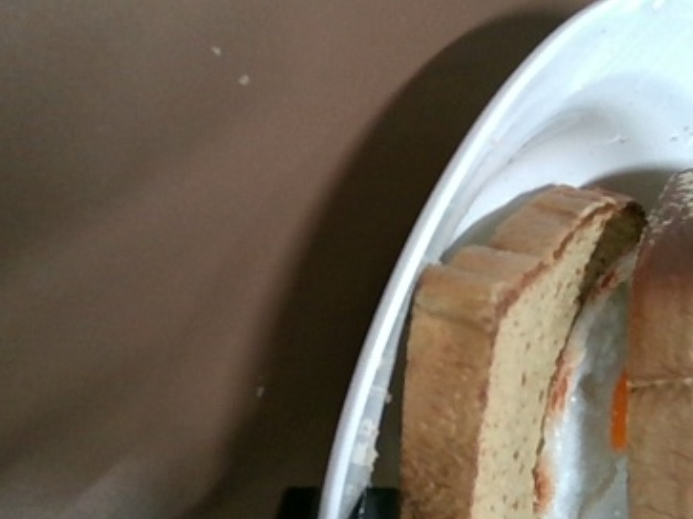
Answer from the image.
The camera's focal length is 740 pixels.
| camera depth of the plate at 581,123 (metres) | 0.19 |
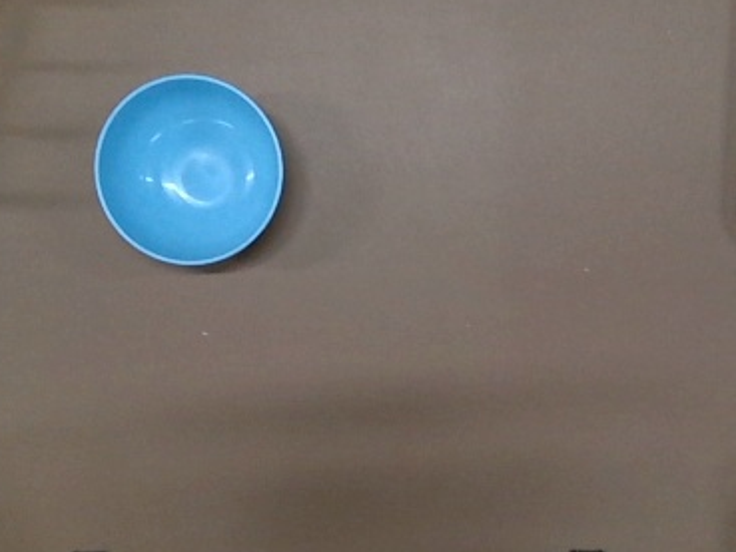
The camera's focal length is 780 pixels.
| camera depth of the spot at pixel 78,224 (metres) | 0.61 |
